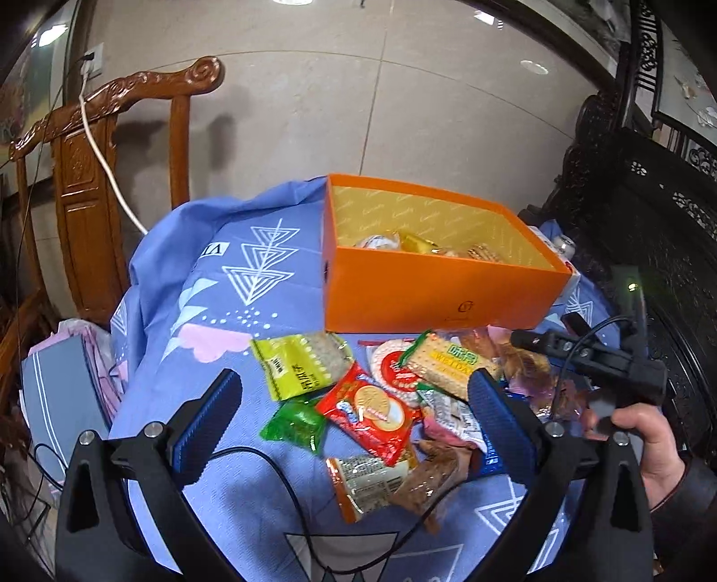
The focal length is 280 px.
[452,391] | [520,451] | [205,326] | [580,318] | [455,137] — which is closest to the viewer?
[520,451]

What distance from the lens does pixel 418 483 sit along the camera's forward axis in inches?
6.69

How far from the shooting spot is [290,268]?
1.282 feet

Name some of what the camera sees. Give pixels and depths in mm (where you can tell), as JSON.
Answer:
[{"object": "yellow-green pack", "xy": [300, 364], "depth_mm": 245}, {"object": "cracker pack", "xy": [452, 364], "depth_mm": 252}, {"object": "wooden chair", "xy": [90, 178]}, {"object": "red biscuit pack", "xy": [370, 409], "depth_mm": 209}, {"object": "orange box", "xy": [438, 287], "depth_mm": 279}]

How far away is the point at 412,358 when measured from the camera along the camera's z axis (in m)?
0.26

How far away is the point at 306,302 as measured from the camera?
0.35m

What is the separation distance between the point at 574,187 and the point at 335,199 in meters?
0.57

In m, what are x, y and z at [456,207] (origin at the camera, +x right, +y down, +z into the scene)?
(0.181, -0.155, 0.452)

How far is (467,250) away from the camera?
1.670 feet

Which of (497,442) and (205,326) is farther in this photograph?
(205,326)

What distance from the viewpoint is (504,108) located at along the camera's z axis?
42.8 cm

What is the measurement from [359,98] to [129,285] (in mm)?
587

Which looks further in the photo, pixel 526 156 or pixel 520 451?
pixel 526 156

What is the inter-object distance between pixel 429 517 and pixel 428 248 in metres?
0.35

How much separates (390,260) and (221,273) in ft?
0.82

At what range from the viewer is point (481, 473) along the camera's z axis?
190 millimetres

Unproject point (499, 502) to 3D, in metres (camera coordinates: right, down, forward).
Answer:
(0.139, 0.200, 0.181)

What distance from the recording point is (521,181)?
0.55 m
